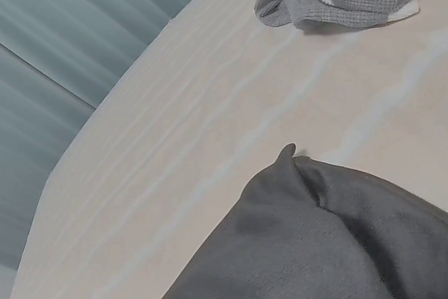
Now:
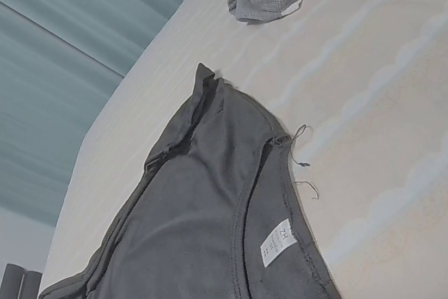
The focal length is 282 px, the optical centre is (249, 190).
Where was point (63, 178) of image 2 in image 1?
[28, 220]
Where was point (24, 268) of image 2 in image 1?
out of view
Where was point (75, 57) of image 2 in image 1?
[44, 85]
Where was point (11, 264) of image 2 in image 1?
out of view
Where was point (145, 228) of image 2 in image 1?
out of view
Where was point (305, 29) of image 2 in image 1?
out of view
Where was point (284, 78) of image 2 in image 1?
out of view
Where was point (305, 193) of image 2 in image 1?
out of view
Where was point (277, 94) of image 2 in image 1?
out of view
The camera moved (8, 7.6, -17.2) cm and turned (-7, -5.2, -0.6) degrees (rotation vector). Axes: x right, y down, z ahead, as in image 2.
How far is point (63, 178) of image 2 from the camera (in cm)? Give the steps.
In image 1: (28, 220)
Lens distortion: too large to triangulate
Depth by eye ≈ 192.3 cm
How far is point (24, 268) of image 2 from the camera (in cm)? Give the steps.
In image 1: out of view, so can't triangulate
Depth by eye ≈ 189.8 cm
